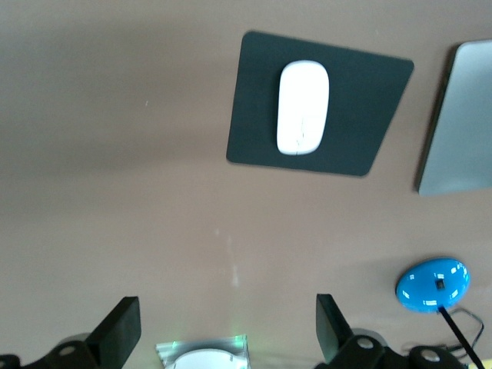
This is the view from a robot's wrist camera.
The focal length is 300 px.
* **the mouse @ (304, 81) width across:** 0.058 m
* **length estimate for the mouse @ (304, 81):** 0.114 m
